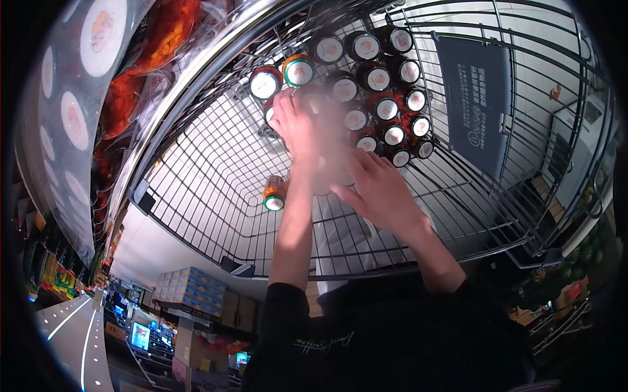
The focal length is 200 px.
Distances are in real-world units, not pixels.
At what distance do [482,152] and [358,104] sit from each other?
290 millimetres

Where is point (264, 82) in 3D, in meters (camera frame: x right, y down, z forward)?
(-0.108, -0.205, 0.331)

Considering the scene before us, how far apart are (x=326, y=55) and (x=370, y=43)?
0.295 feet

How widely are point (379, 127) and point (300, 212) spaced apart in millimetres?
290

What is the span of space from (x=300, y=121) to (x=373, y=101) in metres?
0.176

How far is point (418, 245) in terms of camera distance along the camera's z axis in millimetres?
248

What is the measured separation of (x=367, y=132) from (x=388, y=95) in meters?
0.105

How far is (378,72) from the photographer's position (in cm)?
34.1

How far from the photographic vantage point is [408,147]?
0.508m

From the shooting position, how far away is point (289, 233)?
1.122ft

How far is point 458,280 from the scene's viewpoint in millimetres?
256

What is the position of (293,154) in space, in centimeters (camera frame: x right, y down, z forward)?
(-5.2, -7.0, 37.8)

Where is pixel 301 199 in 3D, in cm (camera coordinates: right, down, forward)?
(-3.6, 1.6, 36.8)

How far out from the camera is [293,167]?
38.1 centimetres

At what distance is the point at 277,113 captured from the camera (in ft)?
1.170

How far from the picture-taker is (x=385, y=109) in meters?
0.402

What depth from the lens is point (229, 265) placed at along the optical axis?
0.454m
